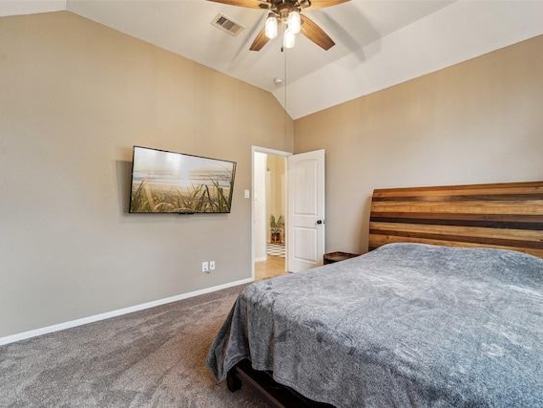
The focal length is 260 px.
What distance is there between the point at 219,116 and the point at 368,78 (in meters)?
2.11

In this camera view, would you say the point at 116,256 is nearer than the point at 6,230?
No

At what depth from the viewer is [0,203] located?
232 centimetres

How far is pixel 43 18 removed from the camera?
2.50m

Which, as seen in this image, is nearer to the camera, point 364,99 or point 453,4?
point 453,4

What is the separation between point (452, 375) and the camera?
2.66ft

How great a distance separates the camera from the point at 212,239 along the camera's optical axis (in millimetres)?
3611

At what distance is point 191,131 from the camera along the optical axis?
11.2 ft

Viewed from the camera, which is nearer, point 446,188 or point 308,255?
point 446,188

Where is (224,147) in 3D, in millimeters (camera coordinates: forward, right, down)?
(3724, -661, -811)

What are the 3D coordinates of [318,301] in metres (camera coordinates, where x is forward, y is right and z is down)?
(1.41, 0.27, 0.54)

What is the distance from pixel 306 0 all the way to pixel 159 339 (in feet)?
9.84

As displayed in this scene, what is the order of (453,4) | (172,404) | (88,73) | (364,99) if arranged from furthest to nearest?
(364,99)
(88,73)
(453,4)
(172,404)

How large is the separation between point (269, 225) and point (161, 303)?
4.50 meters

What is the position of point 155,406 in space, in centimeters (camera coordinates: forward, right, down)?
(157, -69, 121)

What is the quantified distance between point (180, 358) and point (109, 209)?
5.66 ft

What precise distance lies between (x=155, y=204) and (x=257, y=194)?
2765mm

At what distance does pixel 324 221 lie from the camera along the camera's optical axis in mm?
3976

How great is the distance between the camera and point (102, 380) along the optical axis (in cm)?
182

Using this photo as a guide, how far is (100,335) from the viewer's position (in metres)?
2.43

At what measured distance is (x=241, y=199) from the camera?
392cm

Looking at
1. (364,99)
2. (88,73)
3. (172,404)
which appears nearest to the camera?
(172,404)

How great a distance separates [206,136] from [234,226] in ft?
4.40
